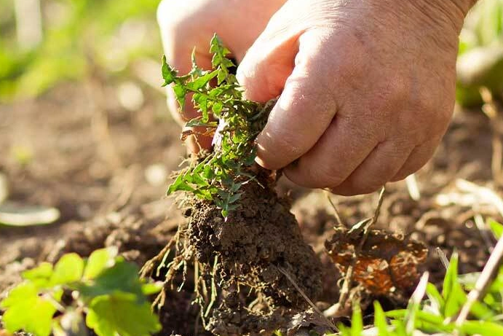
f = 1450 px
depth to the clump of soil - 25.4 in
